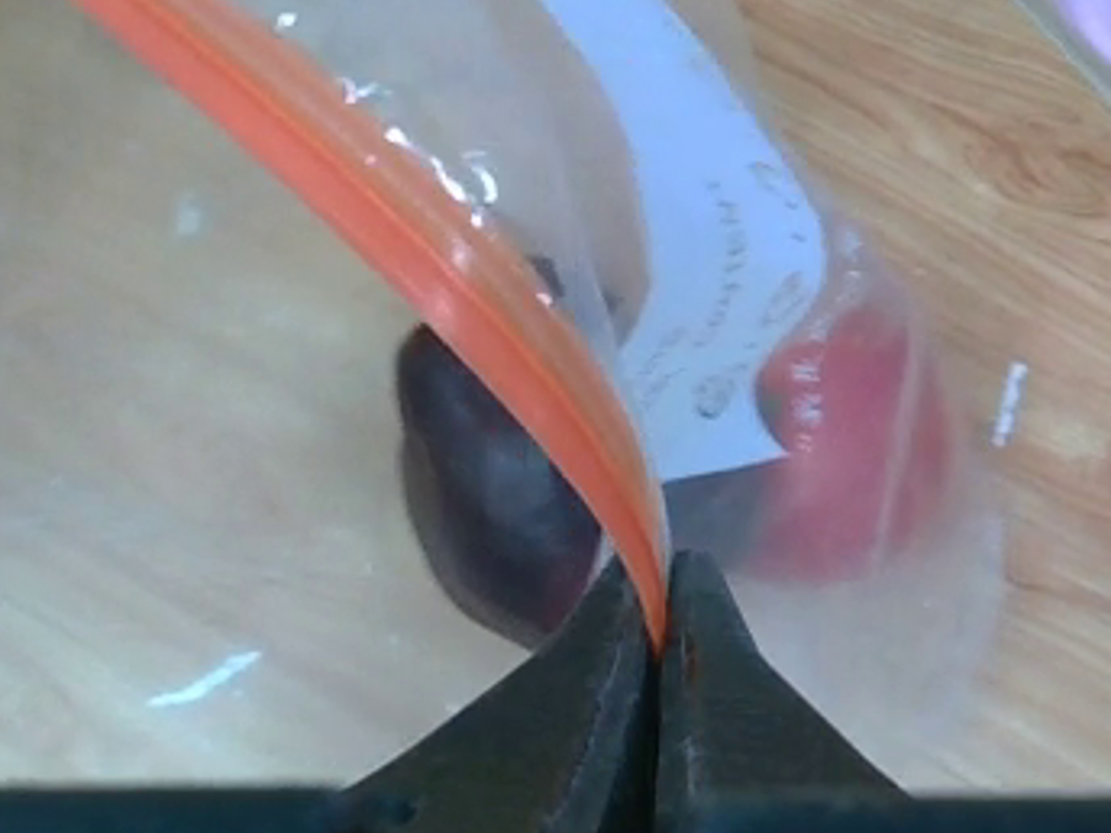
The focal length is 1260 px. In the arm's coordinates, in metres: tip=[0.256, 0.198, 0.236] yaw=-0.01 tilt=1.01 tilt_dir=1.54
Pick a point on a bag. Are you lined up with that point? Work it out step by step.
Bag: pixel (289, 359)
Going straight down, the gripper lands at: (664, 593)
Gap right in the image ~ -0.113 m
Gap up in the image ~ 0.068 m
Image right, in the arm's axes = (cos(yaw), sin(yaw)) = (cos(-0.01), sin(-0.01)) = (1.000, -0.010)
Image up, in the arm's axes = (-sin(yaw), cos(yaw)) = (0.010, 1.000)
Move = gap right * image right + gap up * image up = -0.113 * (1.000, -0.010) + 0.068 * (0.010, 1.000) = (-0.112, 0.069) m
Goal = tip + move = (0.256, 0.198) + (-0.112, 0.069) = (0.144, 0.267) m
Length of the move = sqrt((-0.112)**2 + 0.069**2) = 0.132 m
Lined up (within 0.02 m)? 0.132 >= 0.02, so no
